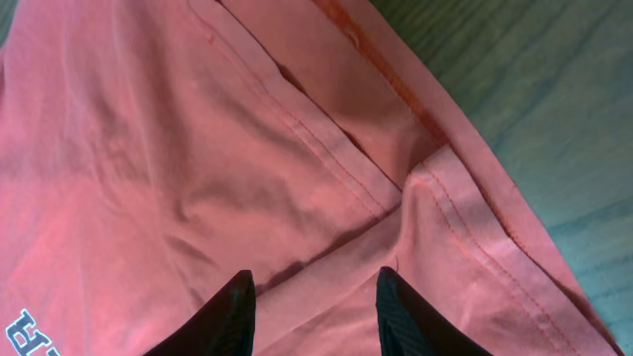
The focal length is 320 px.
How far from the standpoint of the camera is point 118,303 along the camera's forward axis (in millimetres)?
241

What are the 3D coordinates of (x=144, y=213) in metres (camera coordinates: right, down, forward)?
(-0.113, 0.025, 0.214)

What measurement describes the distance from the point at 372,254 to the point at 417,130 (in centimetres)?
7.0

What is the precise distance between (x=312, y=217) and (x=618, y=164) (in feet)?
0.46

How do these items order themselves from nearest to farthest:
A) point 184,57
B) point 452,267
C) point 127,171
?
point 452,267, point 184,57, point 127,171

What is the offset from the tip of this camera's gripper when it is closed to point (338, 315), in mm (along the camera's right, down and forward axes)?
(15, 47, 93)

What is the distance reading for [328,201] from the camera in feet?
0.57

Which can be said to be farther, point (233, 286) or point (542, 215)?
point (542, 215)

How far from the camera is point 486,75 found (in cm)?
14.0

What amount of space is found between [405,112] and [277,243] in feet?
0.34

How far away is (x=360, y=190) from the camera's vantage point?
0.17 meters

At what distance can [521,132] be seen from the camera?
0.14 meters

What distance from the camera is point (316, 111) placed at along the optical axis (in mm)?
166

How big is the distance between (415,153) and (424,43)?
0.05 m

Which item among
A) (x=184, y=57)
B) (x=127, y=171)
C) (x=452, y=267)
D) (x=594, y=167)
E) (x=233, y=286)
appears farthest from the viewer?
(x=127, y=171)

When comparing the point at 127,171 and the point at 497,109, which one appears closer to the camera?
the point at 497,109

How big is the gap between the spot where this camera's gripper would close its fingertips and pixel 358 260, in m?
0.09

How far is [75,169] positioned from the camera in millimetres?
224

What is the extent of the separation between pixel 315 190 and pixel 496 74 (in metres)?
0.10

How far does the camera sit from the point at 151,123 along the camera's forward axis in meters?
0.20

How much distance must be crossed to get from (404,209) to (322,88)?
73 mm

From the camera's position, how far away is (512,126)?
0.14 m

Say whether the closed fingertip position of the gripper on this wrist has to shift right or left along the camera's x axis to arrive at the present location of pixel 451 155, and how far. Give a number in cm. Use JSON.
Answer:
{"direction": "right", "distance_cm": 6.0}

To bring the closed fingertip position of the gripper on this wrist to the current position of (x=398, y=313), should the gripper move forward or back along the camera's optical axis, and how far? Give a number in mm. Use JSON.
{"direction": "back", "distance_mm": 22}

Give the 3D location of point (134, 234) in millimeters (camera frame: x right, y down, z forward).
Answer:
(-125, 41, 222)

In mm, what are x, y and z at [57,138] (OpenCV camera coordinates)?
(-180, -27, 224)
